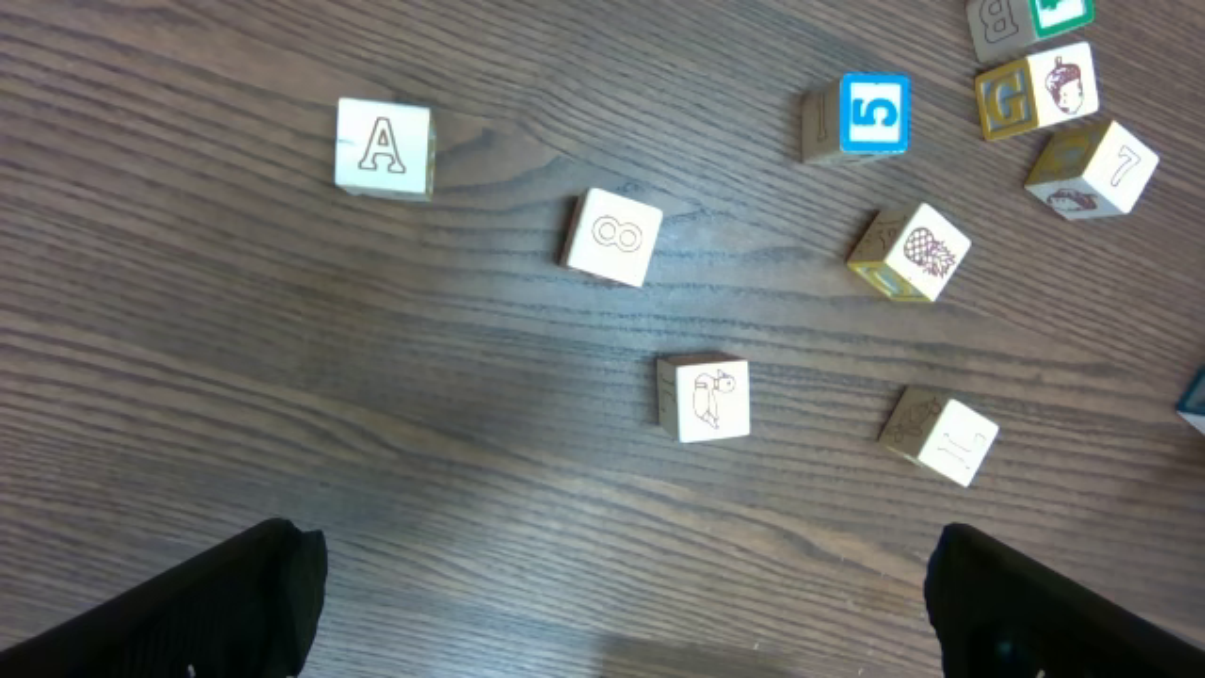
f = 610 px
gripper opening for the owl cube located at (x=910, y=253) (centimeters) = 4
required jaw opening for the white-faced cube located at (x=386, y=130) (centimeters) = 3
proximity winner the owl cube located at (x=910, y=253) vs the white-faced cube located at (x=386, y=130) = white-faced cube
